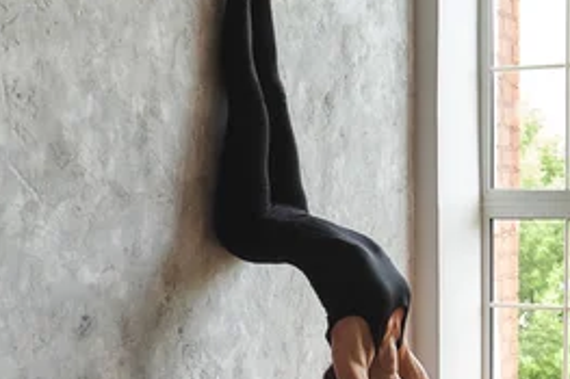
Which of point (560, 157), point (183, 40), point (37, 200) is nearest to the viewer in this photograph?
point (37, 200)

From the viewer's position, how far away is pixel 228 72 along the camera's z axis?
3303mm

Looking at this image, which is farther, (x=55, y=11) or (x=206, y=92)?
(x=206, y=92)

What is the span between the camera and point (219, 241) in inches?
129

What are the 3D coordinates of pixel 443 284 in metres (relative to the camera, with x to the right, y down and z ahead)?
(0.66, 0.40, 4.54)

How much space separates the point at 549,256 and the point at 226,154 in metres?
2.04

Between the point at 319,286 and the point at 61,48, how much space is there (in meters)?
0.97

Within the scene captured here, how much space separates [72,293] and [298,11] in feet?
4.71

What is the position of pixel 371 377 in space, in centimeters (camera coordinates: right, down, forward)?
(25, 53, 306)

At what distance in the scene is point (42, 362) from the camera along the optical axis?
2.64 metres

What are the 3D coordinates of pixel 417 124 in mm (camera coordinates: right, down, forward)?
(552, -271, 4548)

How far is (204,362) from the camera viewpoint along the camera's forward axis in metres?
3.25

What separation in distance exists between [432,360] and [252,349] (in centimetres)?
126

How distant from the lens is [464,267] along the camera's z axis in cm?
475

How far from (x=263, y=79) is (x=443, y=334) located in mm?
1656

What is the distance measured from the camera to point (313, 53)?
3.81m

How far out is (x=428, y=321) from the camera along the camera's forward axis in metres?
4.53

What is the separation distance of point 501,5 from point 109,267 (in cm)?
273

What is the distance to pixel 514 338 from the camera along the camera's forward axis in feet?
16.0

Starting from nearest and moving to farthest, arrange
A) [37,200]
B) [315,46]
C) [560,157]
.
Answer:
[37,200] → [315,46] → [560,157]

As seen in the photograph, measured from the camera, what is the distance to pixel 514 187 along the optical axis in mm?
4862

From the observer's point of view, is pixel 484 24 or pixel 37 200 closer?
pixel 37 200
